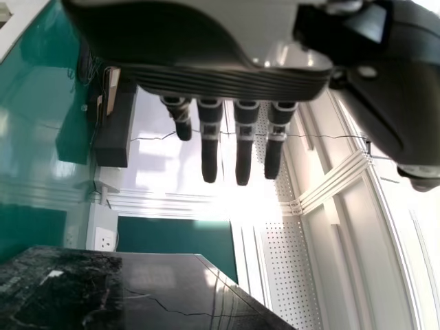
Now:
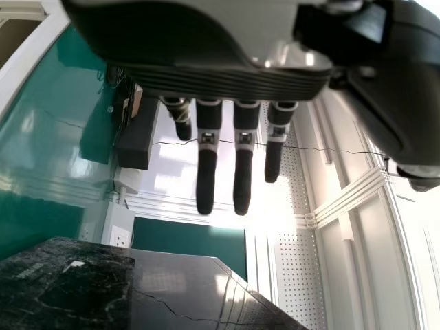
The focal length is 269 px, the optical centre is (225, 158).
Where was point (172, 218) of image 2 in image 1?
[156, 214]
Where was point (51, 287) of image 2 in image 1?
[28, 302]
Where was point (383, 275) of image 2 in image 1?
[372, 258]
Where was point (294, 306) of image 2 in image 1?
[286, 294]
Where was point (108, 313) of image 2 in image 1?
[85, 327]
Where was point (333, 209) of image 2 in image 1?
[318, 194]
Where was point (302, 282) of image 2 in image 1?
[291, 270]
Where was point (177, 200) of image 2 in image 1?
[160, 196]
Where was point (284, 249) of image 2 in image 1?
[272, 237]
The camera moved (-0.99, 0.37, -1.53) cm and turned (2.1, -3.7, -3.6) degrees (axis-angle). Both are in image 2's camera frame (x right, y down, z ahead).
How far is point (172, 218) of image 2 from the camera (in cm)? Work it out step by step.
In image 1: (156, 214)
Lens distortion: small
Without the rotation = (156, 214) rotated by (-2.1, 3.7, 3.6) degrees = (170, 220)
Shift in x = 170 - 172 = -2 px, too small to triangulate
Depth ≈ 106.7 cm
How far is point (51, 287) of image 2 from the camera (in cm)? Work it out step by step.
In image 1: (28, 302)
Lens distortion: too large to triangulate
Depth ≈ 18.4 cm
